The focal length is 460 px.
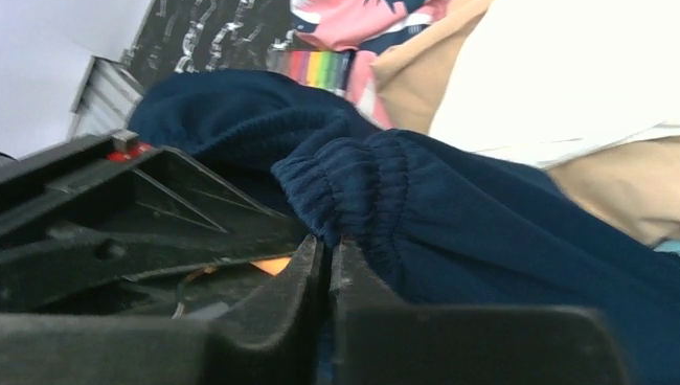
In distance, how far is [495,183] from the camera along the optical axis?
0.198 meters

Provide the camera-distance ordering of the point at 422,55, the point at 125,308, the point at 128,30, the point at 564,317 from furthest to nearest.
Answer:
the point at 128,30
the point at 422,55
the point at 125,308
the point at 564,317

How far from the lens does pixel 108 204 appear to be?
17.4 centimetres

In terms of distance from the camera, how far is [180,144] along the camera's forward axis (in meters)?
0.211

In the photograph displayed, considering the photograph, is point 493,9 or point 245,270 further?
point 493,9

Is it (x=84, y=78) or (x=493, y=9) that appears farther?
(x=84, y=78)

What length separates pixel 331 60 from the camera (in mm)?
466

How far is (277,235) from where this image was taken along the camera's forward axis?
186 millimetres

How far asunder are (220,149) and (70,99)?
64.0 centimetres

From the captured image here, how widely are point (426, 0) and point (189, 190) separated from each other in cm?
28.9

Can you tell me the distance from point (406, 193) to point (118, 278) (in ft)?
0.354

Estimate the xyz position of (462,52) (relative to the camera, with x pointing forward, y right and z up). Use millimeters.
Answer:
(358, 98, 112)

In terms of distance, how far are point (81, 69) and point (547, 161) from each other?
2.214ft

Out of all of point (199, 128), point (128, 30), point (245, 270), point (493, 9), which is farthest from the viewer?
point (128, 30)

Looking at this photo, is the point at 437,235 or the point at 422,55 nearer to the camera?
the point at 437,235

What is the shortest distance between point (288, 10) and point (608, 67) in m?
0.345

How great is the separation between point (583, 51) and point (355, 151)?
0.228m

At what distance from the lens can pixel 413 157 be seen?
179mm

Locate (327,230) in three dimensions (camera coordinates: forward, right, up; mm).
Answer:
(157, -4, -13)

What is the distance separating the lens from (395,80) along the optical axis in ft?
1.324

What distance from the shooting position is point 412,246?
7.00 inches

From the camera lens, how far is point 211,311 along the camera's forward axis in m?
0.178

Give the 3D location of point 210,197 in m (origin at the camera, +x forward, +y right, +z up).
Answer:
(0.199, -0.056, -0.002)
